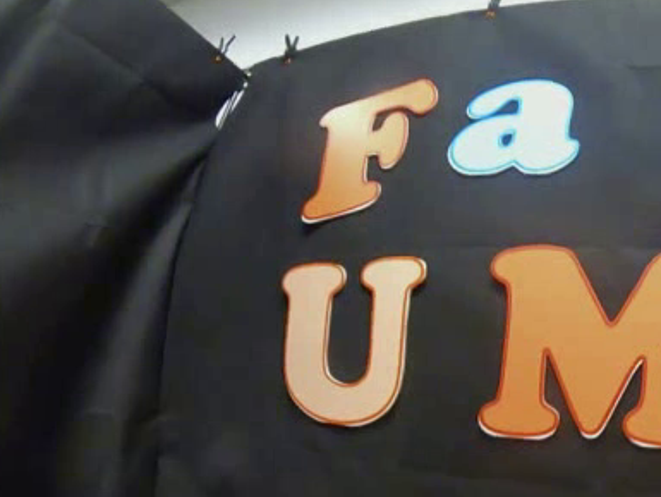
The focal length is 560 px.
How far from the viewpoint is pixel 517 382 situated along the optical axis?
669 mm

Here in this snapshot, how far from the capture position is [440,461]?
70.3cm

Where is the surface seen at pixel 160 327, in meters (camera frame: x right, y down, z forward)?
(-0.378, 0.163, 1.178)

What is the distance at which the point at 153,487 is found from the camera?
3.454 ft

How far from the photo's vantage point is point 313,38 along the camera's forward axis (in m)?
1.498

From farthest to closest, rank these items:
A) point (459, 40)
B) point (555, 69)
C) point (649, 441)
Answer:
point (459, 40) > point (555, 69) > point (649, 441)

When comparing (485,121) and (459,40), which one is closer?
(485,121)

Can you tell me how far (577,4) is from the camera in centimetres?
99.9

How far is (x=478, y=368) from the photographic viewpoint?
0.718 metres

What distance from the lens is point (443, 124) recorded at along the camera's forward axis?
0.980 m

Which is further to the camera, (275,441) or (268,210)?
(268,210)

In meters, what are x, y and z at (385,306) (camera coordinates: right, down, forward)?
(0.084, 0.102, 0.855)

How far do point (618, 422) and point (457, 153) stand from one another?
55.7 cm

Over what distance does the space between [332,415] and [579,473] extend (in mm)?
401

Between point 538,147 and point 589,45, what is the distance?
0.290 meters

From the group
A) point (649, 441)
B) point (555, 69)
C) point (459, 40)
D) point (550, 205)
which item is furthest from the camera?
point (459, 40)

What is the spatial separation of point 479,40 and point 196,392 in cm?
95.2

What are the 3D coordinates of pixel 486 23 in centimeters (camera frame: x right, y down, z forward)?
(26.7, -56.0, 110.1)

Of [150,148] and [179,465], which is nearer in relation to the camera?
[179,465]

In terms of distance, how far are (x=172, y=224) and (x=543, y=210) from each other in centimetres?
83.7

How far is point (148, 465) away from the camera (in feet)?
3.482

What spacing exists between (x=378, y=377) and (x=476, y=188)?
361 mm

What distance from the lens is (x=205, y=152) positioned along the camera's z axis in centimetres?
137.9
